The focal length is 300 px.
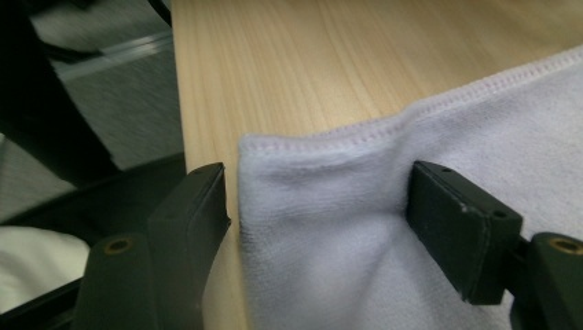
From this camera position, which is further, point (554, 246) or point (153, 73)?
point (153, 73)

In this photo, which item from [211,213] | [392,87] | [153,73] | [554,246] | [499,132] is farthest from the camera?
[153,73]

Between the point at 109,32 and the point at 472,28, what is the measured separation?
148.8cm

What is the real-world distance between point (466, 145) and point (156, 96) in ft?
3.76

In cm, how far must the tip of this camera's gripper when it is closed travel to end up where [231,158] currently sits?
3.9

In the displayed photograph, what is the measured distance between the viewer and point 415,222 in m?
0.09

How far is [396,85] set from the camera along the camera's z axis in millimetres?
138

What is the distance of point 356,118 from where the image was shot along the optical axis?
0.13 meters

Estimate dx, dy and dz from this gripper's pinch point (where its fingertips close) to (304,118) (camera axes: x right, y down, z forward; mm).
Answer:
(-3, -27, 22)

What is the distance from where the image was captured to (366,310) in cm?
8.4

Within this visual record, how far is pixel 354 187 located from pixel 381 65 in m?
0.08

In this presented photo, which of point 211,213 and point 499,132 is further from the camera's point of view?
point 499,132

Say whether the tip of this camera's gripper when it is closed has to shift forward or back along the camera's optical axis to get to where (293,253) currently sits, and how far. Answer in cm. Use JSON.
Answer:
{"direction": "back", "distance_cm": 2.3}

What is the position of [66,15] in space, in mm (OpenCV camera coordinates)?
(-1011, -671, 1337)

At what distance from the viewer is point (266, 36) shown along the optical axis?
0.525ft

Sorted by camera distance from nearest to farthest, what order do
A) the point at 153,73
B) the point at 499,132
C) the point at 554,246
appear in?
the point at 554,246 < the point at 499,132 < the point at 153,73

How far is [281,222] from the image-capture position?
9.2cm

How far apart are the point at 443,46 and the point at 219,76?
4.42 inches

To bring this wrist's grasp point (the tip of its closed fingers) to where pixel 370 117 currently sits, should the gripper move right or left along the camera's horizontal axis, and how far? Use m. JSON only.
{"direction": "right", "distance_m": 0.026}

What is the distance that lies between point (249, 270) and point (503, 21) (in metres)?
0.17

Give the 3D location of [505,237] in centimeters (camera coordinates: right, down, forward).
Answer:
(4.8, 1.6, 6.6)

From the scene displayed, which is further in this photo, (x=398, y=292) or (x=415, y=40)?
(x=415, y=40)

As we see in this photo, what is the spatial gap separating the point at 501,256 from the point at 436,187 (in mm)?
23

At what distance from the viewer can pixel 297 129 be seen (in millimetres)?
132

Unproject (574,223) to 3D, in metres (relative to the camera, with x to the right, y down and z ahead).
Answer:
(0.086, 0.018, 0.090)

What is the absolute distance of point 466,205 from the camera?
73mm

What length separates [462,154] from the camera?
0.344ft
